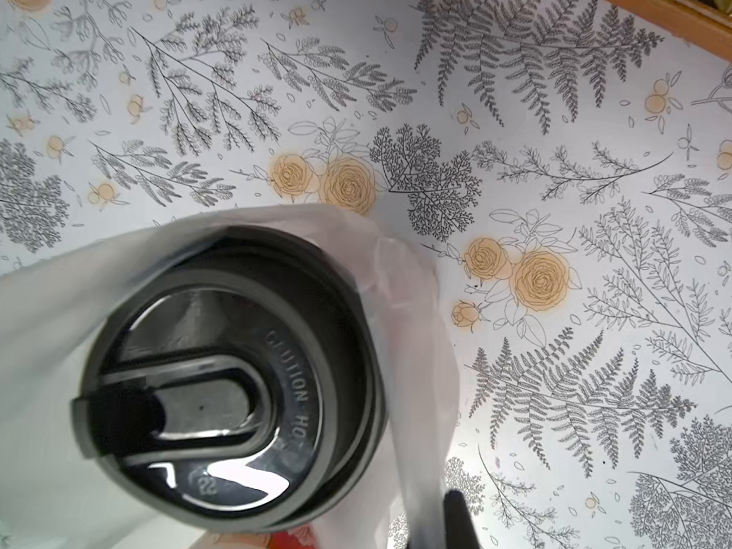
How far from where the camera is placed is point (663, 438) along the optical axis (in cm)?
24.8

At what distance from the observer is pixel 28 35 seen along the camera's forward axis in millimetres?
332

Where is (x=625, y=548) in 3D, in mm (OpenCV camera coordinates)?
(192, 190, 261)

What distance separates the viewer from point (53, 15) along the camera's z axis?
1.071ft

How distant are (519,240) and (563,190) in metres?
0.04

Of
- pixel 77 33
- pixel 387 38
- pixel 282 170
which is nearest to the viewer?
pixel 387 38

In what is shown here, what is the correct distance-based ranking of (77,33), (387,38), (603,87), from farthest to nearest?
(77,33) → (387,38) → (603,87)

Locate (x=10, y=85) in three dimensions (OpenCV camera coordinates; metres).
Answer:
(-0.247, -0.124, 0.340)

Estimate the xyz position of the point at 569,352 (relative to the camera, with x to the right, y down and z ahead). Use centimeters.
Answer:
(14.4, 5.1, 25.9)

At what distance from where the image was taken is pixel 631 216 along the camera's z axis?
24.2cm

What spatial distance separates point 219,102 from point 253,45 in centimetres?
4.3

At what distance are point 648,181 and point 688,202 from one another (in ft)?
0.10

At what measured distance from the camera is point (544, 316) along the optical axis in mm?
261

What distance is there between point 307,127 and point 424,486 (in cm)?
25.0

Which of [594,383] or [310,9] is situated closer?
[594,383]

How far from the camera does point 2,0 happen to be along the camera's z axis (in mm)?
334

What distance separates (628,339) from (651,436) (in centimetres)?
6.9

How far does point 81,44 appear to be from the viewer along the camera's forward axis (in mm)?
324

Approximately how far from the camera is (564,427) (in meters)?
0.26

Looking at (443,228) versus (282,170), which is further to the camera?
(282,170)

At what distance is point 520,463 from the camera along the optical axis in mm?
275

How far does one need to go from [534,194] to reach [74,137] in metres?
0.33

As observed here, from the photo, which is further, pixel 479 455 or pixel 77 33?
pixel 77 33
